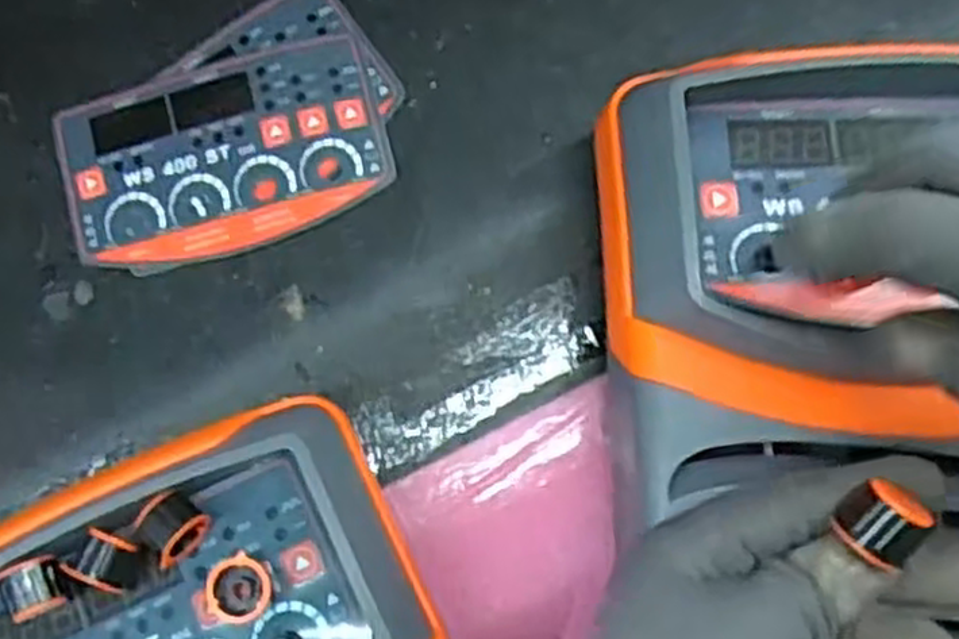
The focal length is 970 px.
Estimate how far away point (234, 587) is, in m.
0.345
